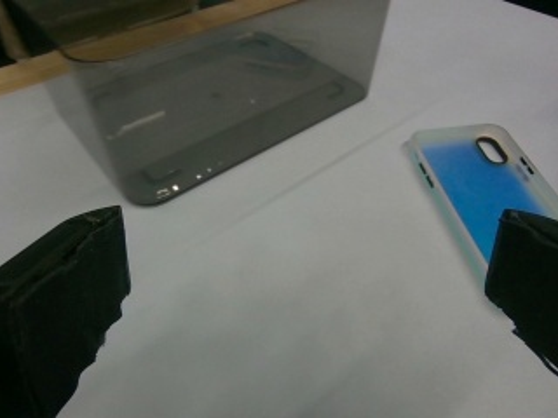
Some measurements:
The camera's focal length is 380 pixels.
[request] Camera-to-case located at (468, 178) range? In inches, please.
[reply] 10.3 inches
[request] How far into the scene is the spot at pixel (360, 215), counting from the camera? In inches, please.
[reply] 9.4 inches
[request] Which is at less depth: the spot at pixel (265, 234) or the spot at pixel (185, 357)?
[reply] the spot at pixel (185, 357)
